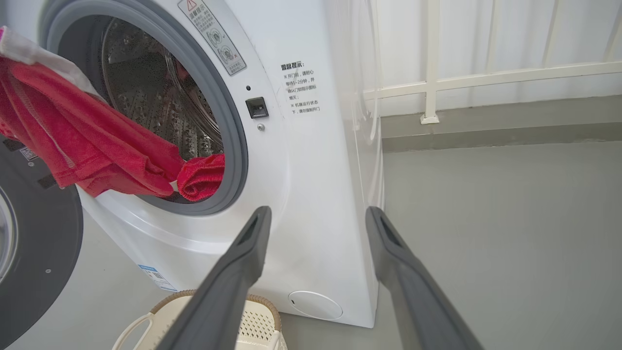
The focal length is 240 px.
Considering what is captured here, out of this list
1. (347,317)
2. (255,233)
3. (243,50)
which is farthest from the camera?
(347,317)

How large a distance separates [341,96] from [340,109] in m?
0.012

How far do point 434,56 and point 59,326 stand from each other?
147.0cm

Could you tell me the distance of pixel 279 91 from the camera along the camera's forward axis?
224 millimetres

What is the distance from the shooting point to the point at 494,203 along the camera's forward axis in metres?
0.627

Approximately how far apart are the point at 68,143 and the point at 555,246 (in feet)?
2.820

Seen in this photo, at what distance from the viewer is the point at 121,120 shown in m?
0.294

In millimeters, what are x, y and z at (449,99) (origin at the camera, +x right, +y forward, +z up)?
(580, 978, 309)

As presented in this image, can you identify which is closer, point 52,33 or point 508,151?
point 52,33

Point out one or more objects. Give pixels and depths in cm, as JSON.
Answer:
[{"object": "white rail", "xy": [509, 75], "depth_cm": 79.4}]

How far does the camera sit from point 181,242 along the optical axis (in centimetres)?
45.6

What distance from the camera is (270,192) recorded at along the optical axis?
0.327 meters

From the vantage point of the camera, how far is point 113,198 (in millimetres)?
456

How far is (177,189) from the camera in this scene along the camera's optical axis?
1.294 ft

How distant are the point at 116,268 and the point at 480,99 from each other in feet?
4.993

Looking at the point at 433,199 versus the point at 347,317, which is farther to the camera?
the point at 433,199

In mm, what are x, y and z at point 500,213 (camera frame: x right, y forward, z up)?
(489, 597, -103)

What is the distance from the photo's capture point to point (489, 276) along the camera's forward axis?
476 millimetres
